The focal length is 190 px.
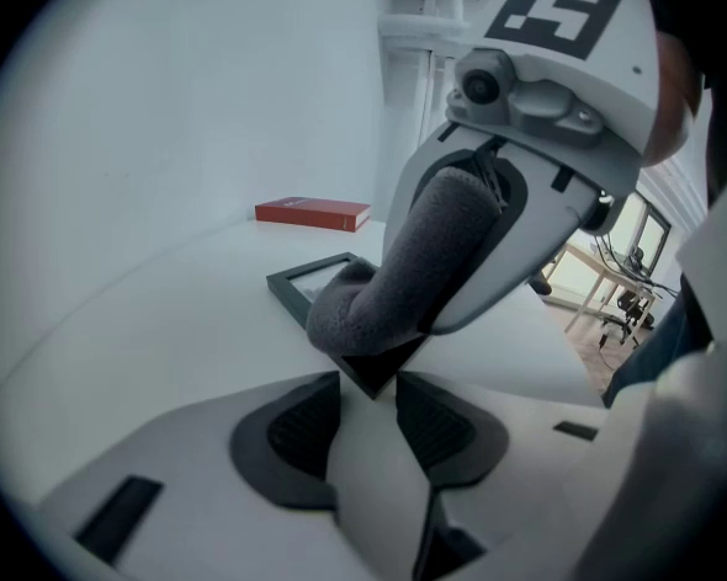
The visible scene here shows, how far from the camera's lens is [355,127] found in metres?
0.81

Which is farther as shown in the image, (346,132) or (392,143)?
(392,143)

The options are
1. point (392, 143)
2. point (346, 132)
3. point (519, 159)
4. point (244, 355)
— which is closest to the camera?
point (519, 159)

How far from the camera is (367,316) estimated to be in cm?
10.5

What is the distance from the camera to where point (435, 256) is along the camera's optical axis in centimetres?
9.4

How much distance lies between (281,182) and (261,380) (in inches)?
21.81

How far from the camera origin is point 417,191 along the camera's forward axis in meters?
0.12

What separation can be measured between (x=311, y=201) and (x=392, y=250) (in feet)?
1.50

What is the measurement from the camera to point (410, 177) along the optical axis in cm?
11.9

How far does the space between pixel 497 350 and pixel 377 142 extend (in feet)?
5.43

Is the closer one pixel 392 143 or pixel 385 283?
pixel 385 283

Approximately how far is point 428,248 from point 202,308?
20.2cm

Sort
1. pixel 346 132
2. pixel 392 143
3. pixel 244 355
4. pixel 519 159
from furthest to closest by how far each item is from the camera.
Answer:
pixel 392 143, pixel 346 132, pixel 244 355, pixel 519 159

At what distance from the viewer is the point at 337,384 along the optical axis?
75 mm

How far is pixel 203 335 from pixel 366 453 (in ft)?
0.48

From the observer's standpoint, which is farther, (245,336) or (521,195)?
(245,336)

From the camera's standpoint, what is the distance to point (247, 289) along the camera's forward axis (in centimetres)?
18.0

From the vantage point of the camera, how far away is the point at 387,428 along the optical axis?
0.296 feet

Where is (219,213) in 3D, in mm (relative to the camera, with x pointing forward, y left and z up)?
(322, 307, 162)

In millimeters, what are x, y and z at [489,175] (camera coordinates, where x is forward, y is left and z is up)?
(93, -81, 74)

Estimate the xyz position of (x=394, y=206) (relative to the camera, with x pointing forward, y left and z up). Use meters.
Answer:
(0.127, -0.023, 0.062)

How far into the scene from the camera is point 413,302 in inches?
3.95

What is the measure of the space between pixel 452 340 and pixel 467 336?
18 mm
